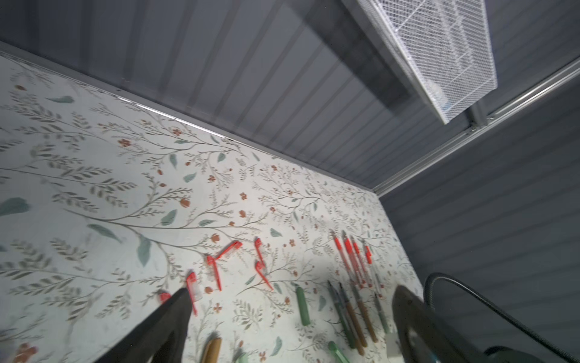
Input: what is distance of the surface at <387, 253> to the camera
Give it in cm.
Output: about 70.6 cm
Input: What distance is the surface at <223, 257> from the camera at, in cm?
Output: about 33.0 cm
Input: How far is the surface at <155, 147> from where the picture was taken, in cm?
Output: about 35.2 cm
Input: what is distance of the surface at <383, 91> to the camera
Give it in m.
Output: about 0.545 m
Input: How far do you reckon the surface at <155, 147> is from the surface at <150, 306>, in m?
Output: about 0.232 m
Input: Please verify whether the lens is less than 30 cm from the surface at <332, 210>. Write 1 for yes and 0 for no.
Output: 0
